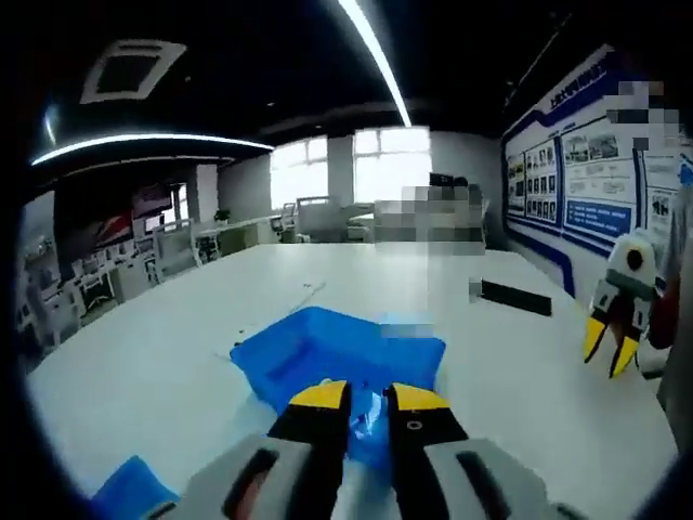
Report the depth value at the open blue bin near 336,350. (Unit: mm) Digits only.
263
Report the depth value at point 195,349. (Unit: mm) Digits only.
260
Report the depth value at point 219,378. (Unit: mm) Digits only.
213
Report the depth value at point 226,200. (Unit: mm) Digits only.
5107
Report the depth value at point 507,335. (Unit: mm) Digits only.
273
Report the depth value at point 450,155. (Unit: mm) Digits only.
3883
